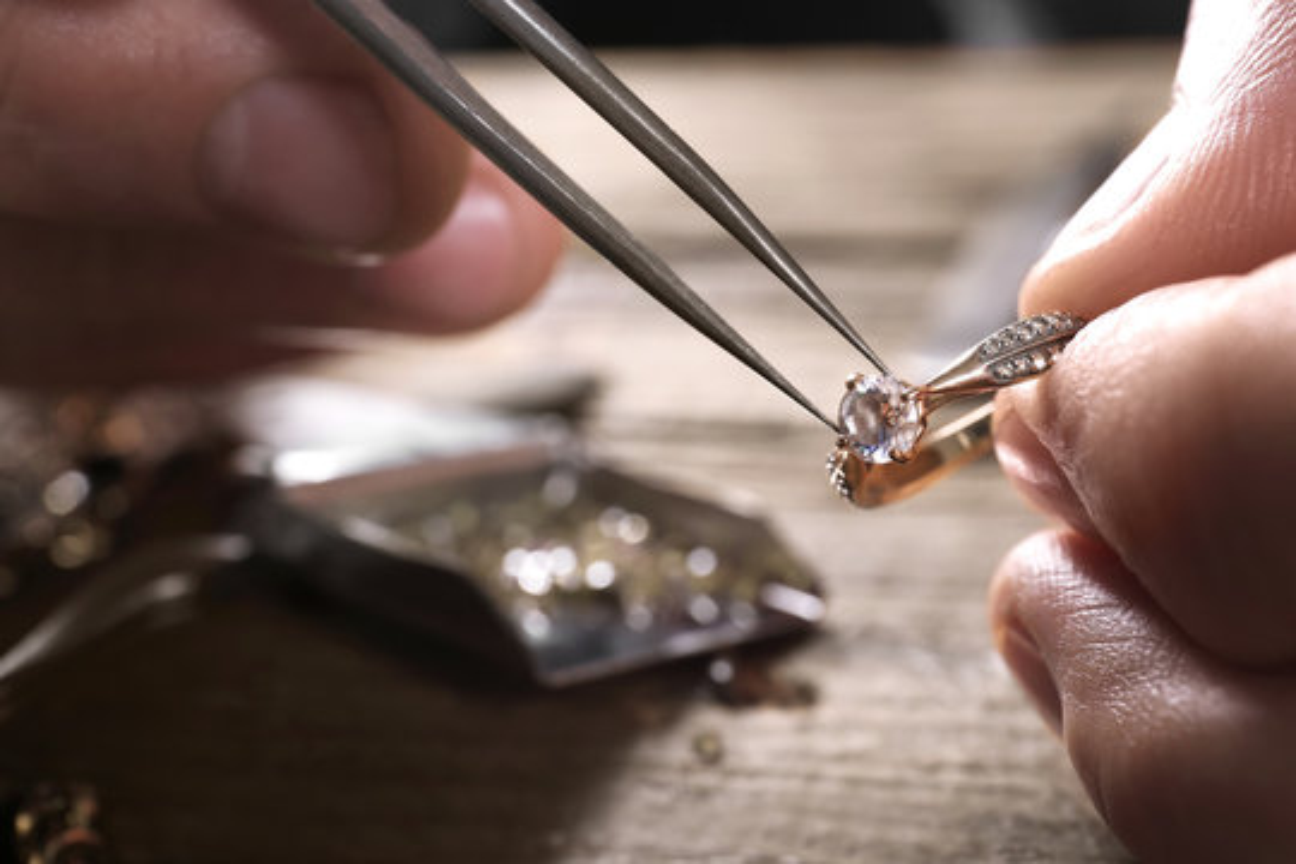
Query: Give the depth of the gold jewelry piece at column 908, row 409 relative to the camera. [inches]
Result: 5.3 inches.
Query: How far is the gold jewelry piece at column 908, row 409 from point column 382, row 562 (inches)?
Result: 1.8 inches.
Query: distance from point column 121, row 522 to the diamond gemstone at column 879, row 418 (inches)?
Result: 3.0 inches.
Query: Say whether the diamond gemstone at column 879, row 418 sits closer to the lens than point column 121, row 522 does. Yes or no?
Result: Yes.
